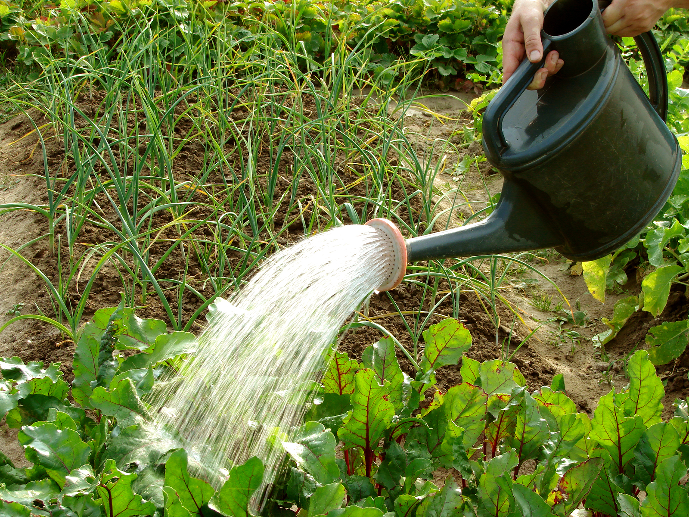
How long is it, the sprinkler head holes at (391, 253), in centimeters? 8.4 cm
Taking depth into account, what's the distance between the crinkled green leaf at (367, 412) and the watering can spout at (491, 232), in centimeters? 28.6 cm
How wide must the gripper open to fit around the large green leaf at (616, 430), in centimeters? 6.5 cm
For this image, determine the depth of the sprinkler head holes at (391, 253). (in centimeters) 110.7 cm
